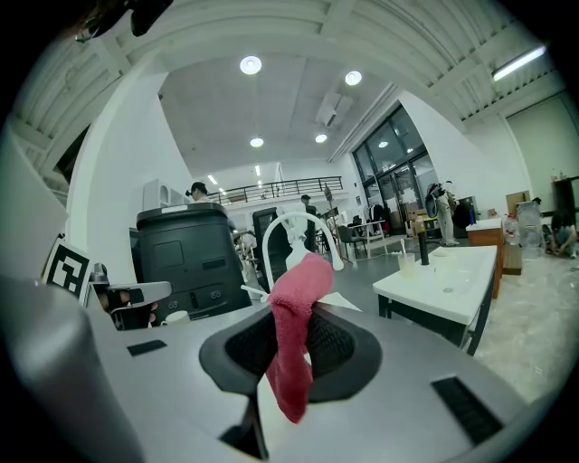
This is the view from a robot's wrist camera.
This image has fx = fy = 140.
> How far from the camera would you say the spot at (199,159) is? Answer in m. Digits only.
4.79
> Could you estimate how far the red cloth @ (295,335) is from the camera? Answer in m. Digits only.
0.09
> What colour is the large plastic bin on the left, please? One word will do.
Black
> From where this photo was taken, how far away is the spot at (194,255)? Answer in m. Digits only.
0.61
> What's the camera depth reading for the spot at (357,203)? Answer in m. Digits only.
6.05
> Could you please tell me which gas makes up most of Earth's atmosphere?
Nitrogen
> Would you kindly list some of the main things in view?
Cloth, gripper, bin, sink, people, railing, windows, ceiling lights
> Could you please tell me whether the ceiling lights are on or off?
They are on
